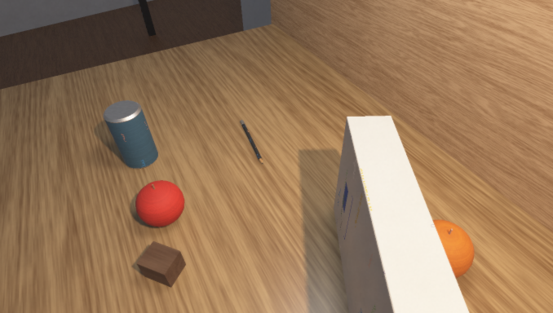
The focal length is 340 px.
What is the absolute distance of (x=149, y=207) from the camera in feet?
1.71

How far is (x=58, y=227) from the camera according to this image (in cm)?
57.4

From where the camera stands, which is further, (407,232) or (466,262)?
(466,262)

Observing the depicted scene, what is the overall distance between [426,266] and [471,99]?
0.41 m

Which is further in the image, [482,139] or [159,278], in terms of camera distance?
[482,139]

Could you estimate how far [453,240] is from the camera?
445 millimetres

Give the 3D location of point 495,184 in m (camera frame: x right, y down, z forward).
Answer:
(0.392, 0.051, 0.602)

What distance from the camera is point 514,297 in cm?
46.3

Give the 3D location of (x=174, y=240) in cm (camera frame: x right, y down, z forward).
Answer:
(-16.7, 13.7, 54.8)

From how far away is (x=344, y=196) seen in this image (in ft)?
1.56

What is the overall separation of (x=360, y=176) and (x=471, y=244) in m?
0.21

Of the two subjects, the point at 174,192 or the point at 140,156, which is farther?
the point at 140,156

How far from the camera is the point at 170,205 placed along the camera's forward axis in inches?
20.87

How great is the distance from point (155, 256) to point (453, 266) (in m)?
0.41

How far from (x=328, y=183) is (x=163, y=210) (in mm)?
293

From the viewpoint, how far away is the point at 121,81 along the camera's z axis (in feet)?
3.02

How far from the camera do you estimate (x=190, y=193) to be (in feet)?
2.03
